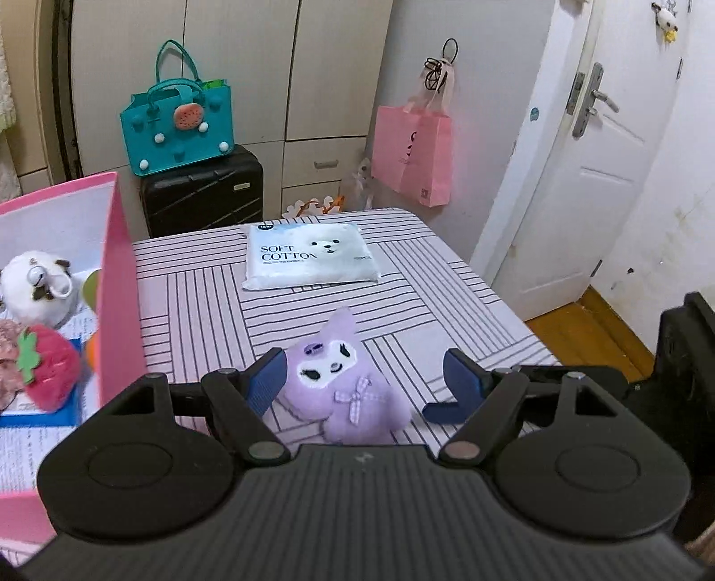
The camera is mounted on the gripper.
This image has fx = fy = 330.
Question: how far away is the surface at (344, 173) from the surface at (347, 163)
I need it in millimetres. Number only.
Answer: 43

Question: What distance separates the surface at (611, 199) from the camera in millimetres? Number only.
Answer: 1014

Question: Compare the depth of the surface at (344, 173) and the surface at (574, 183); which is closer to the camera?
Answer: surface at (574, 183)

